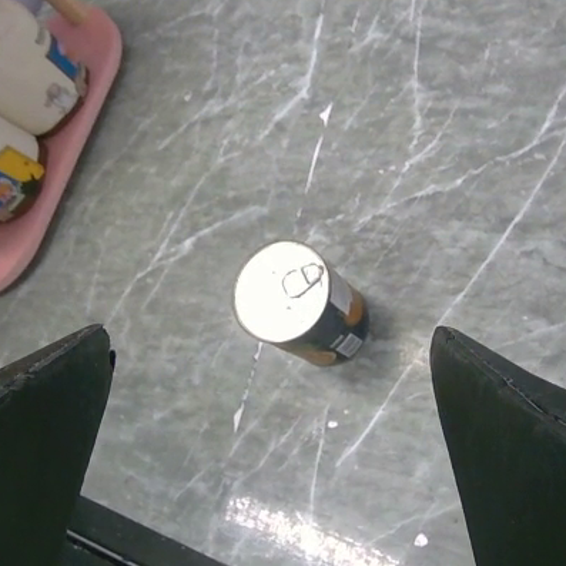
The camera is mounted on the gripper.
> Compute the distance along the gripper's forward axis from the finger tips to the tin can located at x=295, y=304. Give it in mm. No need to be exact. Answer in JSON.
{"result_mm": 148}
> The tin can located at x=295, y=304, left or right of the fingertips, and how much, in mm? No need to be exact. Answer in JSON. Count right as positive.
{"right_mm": 9}
